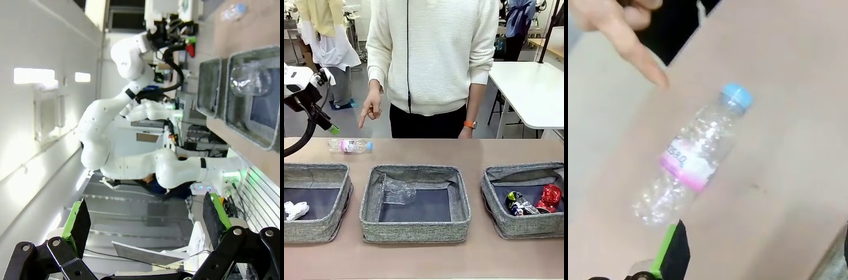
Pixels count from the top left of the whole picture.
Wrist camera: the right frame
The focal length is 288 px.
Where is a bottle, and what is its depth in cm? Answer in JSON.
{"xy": [693, 160], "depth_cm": 27.1}
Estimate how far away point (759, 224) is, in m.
0.309
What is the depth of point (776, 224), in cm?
30.8
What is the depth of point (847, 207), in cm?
30.7
